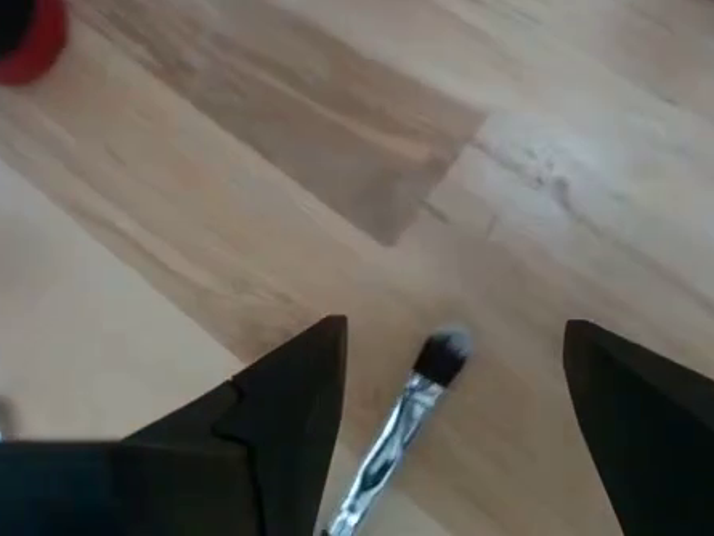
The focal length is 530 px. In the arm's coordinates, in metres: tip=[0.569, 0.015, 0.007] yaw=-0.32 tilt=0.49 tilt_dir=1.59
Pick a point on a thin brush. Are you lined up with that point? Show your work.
Thin brush: pixel (408, 416)
Where the gripper would land: (466, 334)
Offset right in the image ≈ -0.014 m
Offset up in the image ≈ -0.019 m
Image right, in the arm's axes = (cos(yaw), sin(yaw)) = (cos(-0.32), sin(-0.32)) = (0.949, -0.315)
Image up, in the arm's axes = (-sin(yaw), cos(yaw)) = (0.315, 0.949)
Move = offset right × image right + offset up × image up = -0.014 × (0.949, -0.315) + (-0.019) × (0.315, 0.949) = (-0.019, -0.014) m
Target = tip + move = (0.569, 0.015) + (-0.019, -0.014) = (0.550, 0.001) m
Length of the move = √((-0.019)² + (-0.014)²) = 0.024 m
Lined up (within 0.02 m)? 0.024 ≥ 0.02, so no
